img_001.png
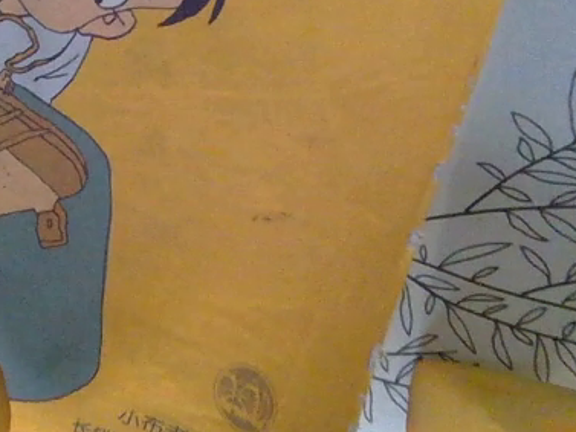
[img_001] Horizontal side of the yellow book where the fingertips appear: right
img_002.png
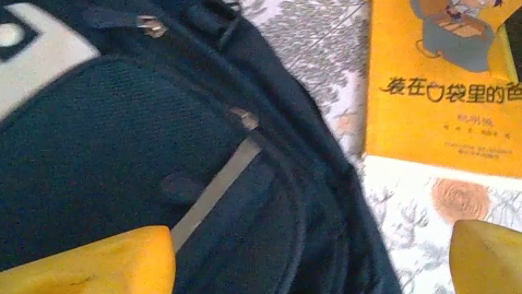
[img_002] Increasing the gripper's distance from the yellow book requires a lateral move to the left.
